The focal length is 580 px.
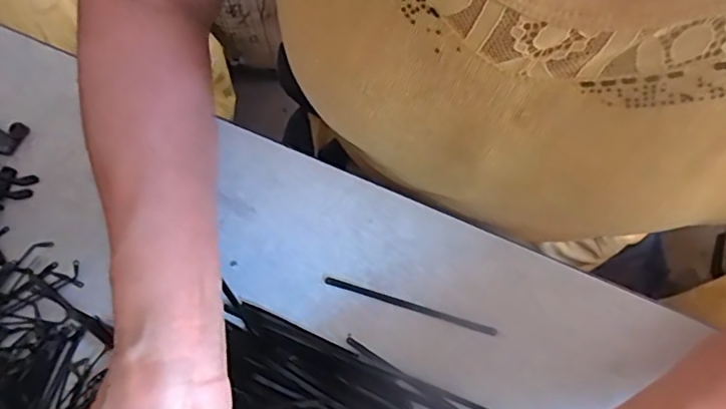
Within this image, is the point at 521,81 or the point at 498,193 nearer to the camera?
the point at 521,81

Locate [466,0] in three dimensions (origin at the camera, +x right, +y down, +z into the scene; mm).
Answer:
(38, -75, 212)

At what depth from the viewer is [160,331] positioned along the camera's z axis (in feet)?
0.790

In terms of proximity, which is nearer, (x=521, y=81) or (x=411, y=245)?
(x=521, y=81)

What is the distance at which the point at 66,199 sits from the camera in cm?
35.1

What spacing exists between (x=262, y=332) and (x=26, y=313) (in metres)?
0.137

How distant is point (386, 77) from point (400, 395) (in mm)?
173

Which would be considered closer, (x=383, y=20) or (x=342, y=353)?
(x=383, y=20)

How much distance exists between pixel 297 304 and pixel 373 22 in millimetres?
168

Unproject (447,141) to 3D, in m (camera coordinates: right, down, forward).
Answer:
(0.040, -0.029, 0.271)

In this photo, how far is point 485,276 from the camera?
1.090 feet

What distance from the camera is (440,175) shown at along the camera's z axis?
0.990 feet

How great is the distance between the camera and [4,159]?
1.157 ft

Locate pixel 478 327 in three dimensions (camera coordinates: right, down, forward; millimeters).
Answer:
(65, 69, 327)

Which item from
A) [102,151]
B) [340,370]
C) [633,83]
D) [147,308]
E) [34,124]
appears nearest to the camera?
[633,83]

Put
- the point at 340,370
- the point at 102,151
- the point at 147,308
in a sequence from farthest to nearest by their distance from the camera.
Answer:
the point at 340,370 > the point at 102,151 > the point at 147,308

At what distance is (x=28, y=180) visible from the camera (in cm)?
35.2

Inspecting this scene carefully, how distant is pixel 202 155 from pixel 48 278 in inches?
4.98

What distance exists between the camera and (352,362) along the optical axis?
1.052 feet

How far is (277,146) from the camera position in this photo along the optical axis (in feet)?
1.169

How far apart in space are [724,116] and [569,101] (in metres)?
0.055

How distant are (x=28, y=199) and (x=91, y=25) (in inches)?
4.71

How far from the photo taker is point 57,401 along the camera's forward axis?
0.321 meters
